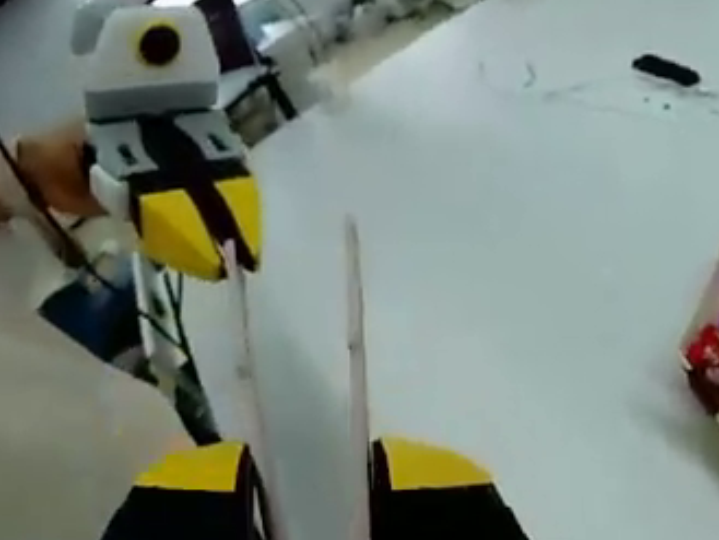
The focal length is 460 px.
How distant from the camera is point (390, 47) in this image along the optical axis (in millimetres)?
3737

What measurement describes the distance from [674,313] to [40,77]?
4.976 meters

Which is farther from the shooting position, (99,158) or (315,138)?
(315,138)

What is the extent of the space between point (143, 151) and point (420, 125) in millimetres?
542

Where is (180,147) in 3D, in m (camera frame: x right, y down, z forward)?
(-0.093, -0.063, 0.222)

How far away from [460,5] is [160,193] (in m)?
4.333

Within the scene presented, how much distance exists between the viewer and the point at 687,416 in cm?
23.2

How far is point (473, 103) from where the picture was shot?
0.656m

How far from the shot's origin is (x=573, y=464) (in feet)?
0.832

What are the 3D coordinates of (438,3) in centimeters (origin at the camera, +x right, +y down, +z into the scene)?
(86.1, -267.5, 410.2)

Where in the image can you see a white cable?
(702,92)

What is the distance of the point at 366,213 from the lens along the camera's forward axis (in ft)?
1.866

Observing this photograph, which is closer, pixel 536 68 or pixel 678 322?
pixel 678 322

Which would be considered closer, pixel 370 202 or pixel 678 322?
pixel 678 322

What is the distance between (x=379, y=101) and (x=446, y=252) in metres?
0.476

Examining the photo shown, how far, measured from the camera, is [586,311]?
32.9 cm

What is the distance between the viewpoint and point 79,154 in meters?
0.239

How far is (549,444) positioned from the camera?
0.891ft
